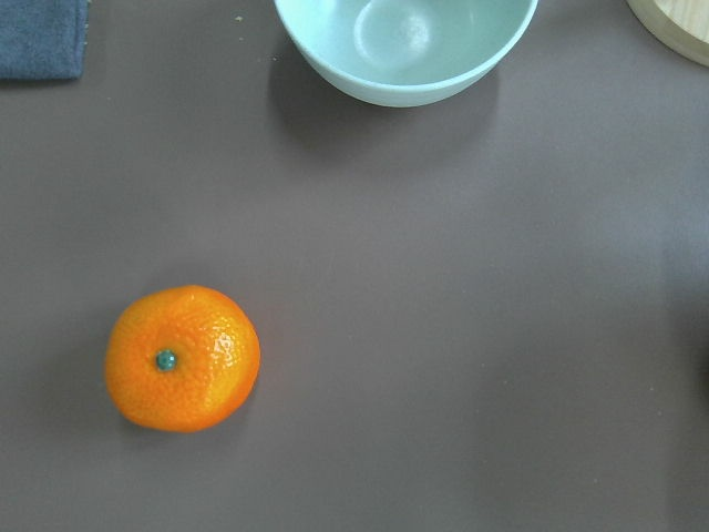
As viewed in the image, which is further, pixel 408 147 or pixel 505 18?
pixel 408 147

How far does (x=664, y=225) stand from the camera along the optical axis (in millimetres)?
288

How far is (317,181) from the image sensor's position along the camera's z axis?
297mm

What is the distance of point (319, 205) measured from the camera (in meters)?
0.29

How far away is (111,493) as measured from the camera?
270 mm

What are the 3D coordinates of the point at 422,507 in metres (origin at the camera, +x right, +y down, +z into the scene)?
(0.035, 0.126, 0.266)

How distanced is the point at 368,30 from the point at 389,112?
5.2 centimetres

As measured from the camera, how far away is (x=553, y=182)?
11.56 inches

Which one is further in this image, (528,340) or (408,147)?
(408,147)

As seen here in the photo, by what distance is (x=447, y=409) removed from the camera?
274mm

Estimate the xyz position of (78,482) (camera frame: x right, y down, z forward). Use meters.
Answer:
(-0.148, 0.116, 0.272)

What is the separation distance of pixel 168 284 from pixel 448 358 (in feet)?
0.53

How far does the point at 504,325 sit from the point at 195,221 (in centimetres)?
18.4

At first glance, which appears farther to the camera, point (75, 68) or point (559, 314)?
point (75, 68)

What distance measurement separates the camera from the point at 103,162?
0.30 m

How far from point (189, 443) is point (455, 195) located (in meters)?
0.20

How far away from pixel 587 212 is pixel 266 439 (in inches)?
8.58

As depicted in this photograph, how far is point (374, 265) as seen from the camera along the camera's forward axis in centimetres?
28.8

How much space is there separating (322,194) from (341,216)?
0.68 inches

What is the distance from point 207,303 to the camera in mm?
239

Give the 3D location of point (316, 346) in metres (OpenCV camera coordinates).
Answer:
(-0.022, 0.045, 0.281)
